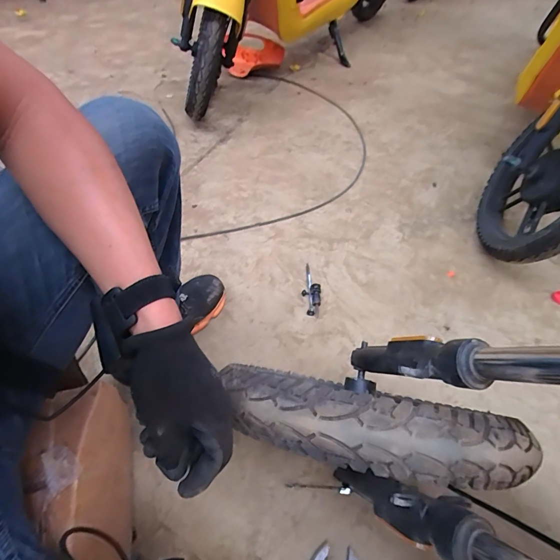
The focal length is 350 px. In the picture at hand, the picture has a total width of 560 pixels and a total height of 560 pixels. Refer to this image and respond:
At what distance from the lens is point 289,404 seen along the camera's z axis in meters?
0.32

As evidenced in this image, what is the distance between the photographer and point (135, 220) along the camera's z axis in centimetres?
30.3

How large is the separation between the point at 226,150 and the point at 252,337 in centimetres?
64.8

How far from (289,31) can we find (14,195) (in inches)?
47.00

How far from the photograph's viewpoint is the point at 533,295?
83.0 cm

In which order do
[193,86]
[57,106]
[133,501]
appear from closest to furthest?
[57,106]
[133,501]
[193,86]

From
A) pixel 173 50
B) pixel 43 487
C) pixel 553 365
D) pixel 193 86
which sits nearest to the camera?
pixel 553 365

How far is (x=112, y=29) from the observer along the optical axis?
5.548 feet

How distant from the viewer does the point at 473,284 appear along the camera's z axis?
873mm

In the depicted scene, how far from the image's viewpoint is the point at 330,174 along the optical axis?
3.390 ft

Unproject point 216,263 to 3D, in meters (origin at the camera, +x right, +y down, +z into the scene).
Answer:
(-0.156, -0.041, 0.869)

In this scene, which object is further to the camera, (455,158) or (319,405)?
(455,158)

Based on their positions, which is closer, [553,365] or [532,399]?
[553,365]

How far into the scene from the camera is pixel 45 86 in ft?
0.92

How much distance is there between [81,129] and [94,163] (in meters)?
0.03

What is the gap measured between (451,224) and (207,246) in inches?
25.60

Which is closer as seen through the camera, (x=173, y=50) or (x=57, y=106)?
(x=57, y=106)

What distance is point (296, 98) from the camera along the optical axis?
132.2 cm

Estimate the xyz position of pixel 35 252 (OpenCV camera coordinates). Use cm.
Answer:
(-24.0, -2.7, 34.8)

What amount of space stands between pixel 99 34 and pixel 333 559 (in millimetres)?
2197

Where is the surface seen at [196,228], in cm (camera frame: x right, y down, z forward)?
(-21.9, -13.5, 92.9)

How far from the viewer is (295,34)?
1.20m

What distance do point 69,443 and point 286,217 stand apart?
697 mm
